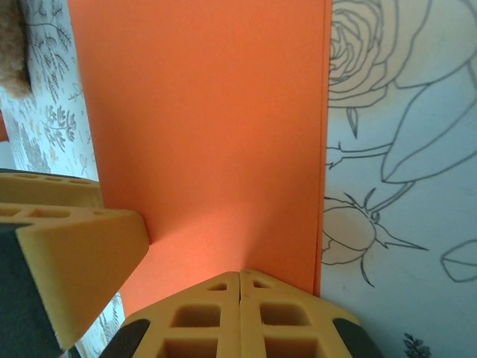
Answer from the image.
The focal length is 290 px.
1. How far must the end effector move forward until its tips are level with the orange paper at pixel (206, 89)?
0.5 in
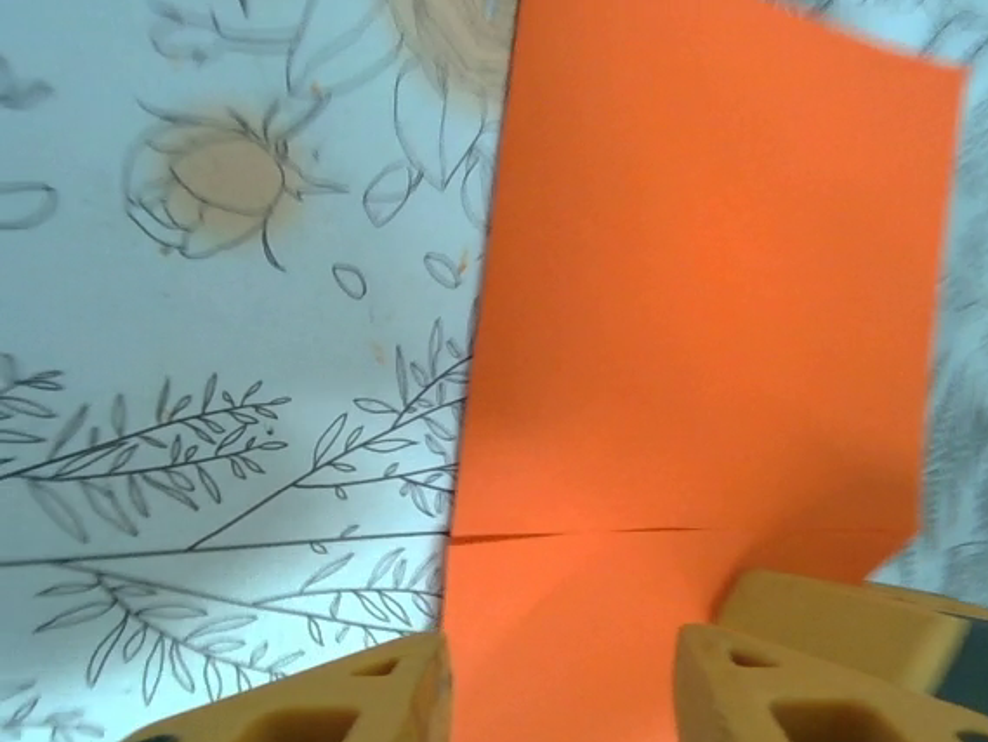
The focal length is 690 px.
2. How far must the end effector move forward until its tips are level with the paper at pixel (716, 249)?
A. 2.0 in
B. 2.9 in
B
